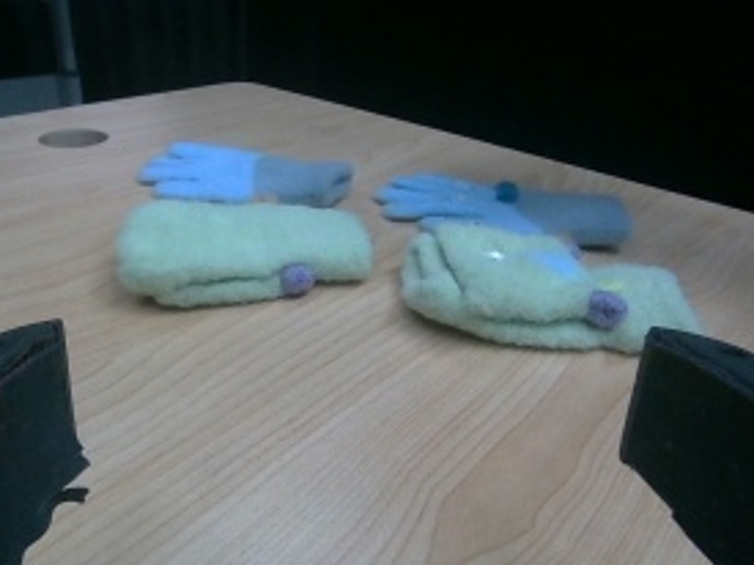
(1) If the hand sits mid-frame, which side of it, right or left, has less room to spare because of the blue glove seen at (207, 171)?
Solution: Left.
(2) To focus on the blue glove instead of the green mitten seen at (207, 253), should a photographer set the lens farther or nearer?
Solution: Farther.
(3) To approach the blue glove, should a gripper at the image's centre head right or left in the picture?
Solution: Left.
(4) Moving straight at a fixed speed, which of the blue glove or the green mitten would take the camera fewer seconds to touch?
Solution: The green mitten.
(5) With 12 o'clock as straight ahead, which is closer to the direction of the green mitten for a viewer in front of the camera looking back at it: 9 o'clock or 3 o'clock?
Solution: 3 o'clock.
